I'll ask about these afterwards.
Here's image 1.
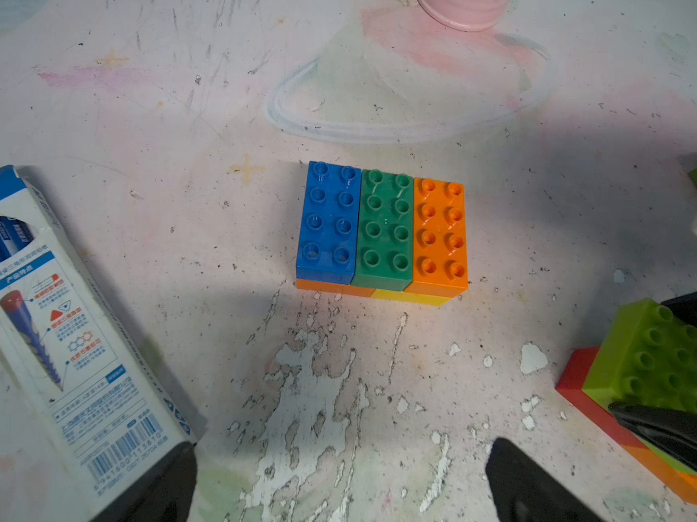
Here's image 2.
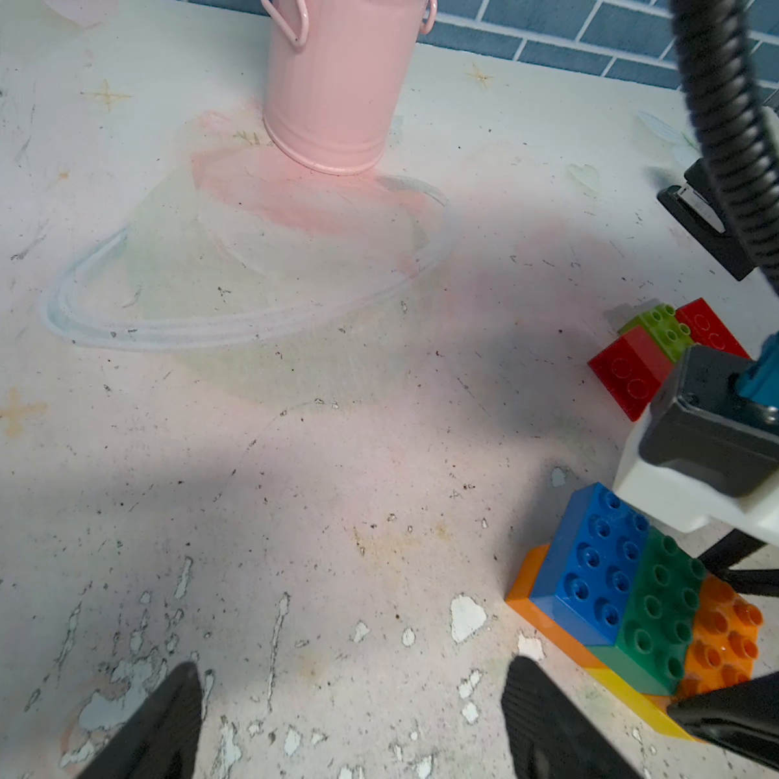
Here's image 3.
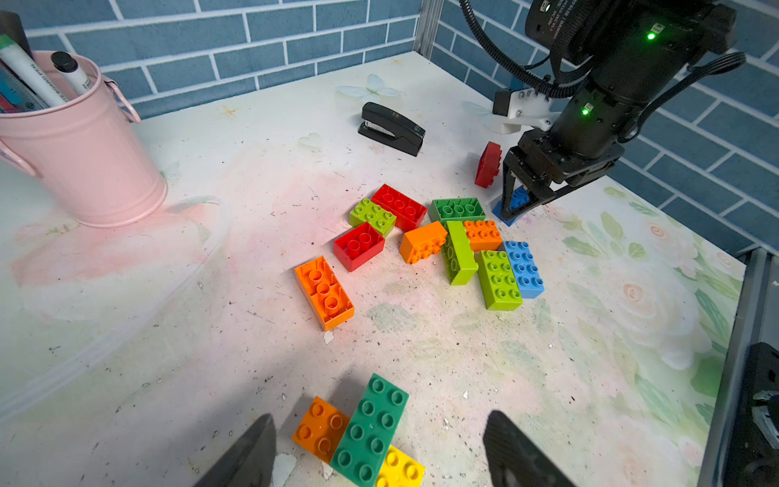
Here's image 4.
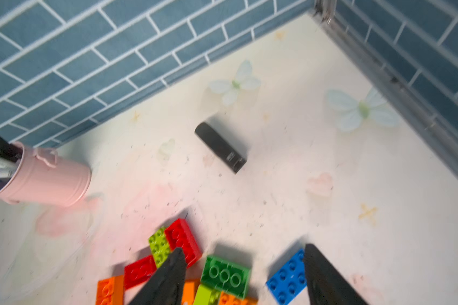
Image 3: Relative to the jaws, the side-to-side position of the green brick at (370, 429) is 7 mm left.
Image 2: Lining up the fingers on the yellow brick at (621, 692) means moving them 128 mm right and 116 mm down.
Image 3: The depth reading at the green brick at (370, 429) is 193 mm.
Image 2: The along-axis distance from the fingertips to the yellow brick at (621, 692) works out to 68 mm.
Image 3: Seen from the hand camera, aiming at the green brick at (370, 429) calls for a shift down.
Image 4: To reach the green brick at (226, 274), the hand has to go left.
